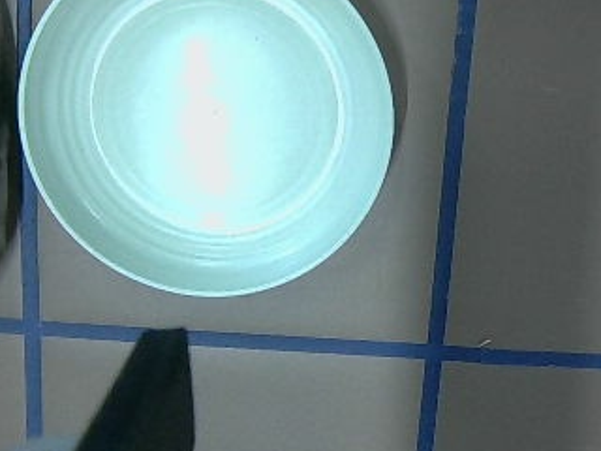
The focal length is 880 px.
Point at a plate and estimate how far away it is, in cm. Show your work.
Location: (207, 94)
Edges: (19, 113), (393, 113)
Span in the image = 393 - 19 = 374 px
True span ≈ 19.7 cm
Distance = focal length × true span / span in the image = 880 × 19.7 / 374 = 46.4 cm
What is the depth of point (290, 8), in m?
0.463
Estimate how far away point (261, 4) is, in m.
0.464
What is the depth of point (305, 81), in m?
0.476
